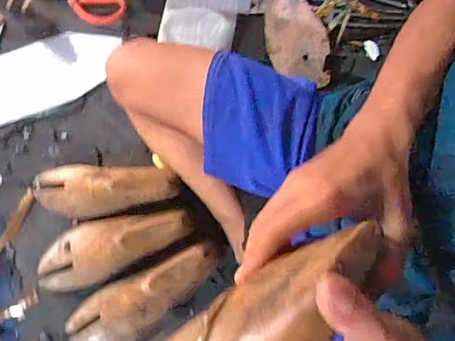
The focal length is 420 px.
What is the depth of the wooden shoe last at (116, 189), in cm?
62.4
